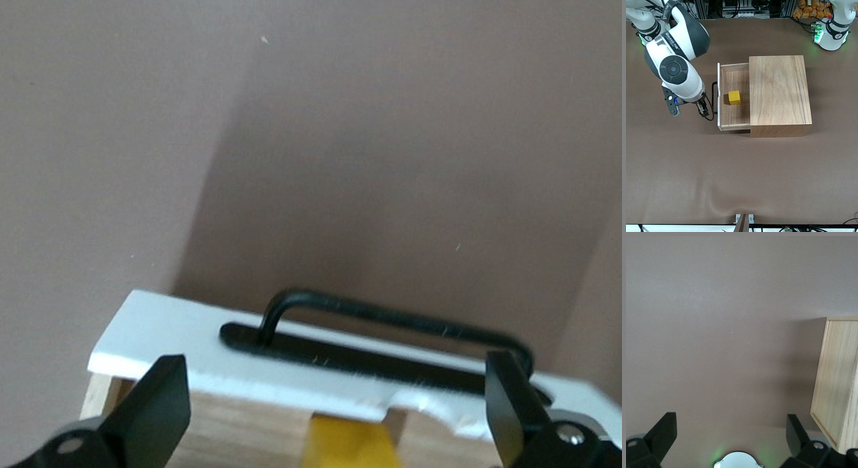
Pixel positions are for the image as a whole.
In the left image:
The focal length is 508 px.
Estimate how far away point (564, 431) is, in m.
0.104
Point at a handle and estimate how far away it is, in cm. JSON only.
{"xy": [380, 318], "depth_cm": 28.2}
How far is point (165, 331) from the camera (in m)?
0.259
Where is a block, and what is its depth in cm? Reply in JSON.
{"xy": [352, 455], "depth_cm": 28.0}
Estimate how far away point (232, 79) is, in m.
0.386
